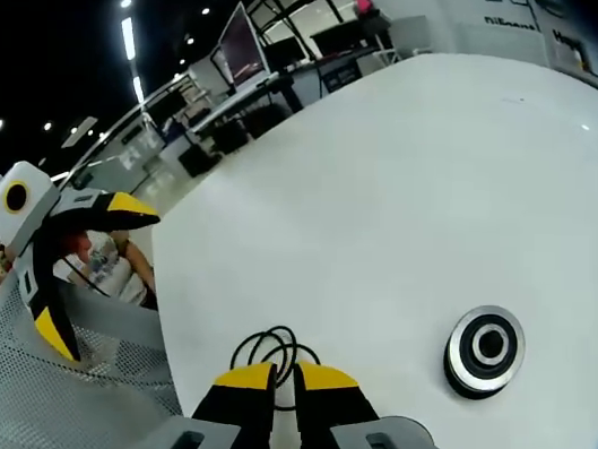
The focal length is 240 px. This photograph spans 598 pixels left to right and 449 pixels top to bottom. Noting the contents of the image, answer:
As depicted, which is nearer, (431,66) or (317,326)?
(317,326)

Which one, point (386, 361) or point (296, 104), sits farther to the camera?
point (296, 104)

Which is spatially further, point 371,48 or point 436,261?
point 371,48

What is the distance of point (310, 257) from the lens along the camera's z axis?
186mm

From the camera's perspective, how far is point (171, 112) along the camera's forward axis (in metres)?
2.88

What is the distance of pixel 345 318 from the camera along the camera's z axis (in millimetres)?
135

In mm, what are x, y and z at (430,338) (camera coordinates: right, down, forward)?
(71, 59, 103)

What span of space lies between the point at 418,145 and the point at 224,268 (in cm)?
24.8

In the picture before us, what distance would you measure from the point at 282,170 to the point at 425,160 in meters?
0.19

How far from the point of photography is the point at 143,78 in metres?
3.34

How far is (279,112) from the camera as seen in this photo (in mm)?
2478

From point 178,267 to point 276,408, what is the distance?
0.22 metres

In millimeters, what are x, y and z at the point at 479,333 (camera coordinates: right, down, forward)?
(83, 46, 76)

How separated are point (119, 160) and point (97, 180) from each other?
691 mm

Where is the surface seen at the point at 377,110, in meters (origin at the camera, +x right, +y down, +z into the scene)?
(0.134, -0.197, 0.361)

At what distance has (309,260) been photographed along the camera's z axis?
0.18 m

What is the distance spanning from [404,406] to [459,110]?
0.36 meters

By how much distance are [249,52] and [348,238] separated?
2.037 ft

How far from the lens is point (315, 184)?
0.860ft

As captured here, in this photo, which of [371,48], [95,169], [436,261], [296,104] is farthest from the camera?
[95,169]

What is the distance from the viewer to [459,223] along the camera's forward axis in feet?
0.47

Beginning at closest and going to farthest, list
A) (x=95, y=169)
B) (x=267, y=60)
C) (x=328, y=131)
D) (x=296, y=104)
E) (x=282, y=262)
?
(x=282, y=262), (x=328, y=131), (x=267, y=60), (x=296, y=104), (x=95, y=169)

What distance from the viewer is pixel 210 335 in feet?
0.55
